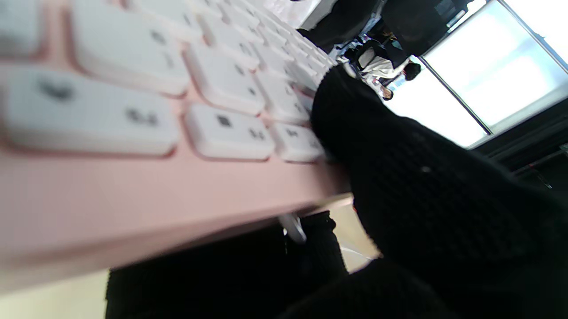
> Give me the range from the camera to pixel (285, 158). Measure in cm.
approx. 8.0 cm
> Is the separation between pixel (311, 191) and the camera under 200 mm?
yes
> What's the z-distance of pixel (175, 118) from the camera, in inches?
approx. 2.4 in
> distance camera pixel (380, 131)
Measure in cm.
approx. 7.3 cm
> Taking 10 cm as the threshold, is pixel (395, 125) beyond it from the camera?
no
